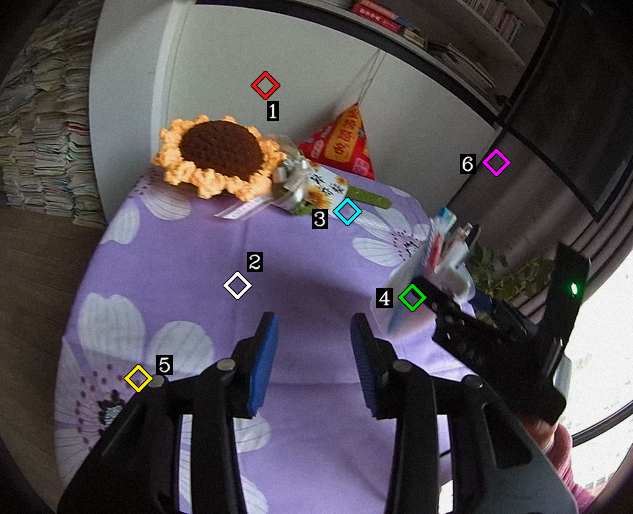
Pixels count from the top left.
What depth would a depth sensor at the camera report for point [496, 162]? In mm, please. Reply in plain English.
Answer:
Somewhere near 701 mm.
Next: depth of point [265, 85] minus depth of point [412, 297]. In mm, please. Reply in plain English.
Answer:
by 269 mm
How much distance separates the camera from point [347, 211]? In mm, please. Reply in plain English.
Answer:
405 mm, roughly.
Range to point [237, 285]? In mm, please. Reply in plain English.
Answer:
246 mm.
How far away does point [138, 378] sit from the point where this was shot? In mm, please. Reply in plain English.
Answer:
145 mm.
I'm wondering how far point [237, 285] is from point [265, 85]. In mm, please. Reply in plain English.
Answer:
521 mm or so.
